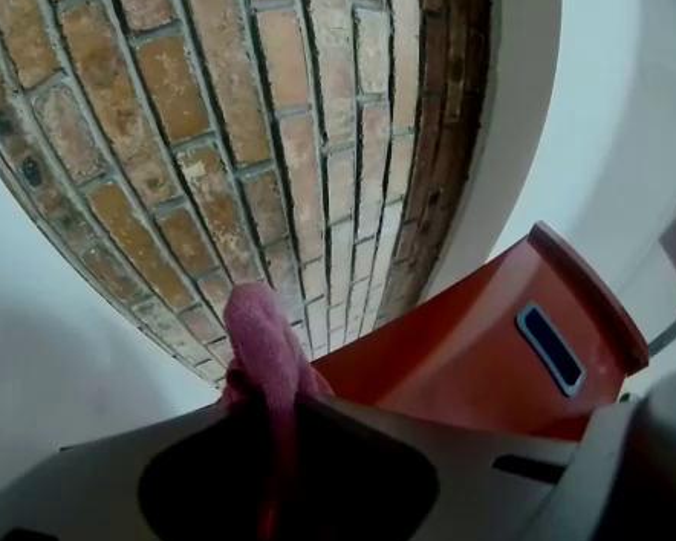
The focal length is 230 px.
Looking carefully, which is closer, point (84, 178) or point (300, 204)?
point (84, 178)

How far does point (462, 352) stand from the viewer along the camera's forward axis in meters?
0.15

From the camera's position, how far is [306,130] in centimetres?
25.9

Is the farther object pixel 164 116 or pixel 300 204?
pixel 300 204

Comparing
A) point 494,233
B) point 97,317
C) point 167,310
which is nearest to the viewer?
point 97,317

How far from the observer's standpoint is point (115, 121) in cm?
13.4

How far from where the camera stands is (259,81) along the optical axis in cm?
19.5

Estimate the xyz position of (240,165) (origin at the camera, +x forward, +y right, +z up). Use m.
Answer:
(0.242, -0.108, 0.126)

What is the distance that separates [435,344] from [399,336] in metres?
0.03

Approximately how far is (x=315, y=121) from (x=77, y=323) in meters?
0.38

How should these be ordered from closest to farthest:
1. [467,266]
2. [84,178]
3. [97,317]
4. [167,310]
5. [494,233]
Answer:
[84,178]
[97,317]
[167,310]
[494,233]
[467,266]

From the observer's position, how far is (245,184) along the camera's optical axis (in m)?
0.26

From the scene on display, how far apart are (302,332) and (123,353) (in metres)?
0.40

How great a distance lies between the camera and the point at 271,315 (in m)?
0.10

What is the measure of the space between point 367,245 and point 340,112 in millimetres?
258

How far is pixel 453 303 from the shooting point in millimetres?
176

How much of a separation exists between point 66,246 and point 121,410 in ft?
0.72

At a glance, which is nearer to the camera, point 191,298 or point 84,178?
point 84,178

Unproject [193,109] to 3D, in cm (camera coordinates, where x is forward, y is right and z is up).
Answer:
(17.5, -13.3, 16.6)

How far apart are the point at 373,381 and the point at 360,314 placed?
1.754 ft

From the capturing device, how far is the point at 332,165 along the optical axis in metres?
0.31

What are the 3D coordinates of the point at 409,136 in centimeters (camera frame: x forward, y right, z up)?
(34.9, 12.0, 21.1)

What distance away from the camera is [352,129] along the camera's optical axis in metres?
0.29
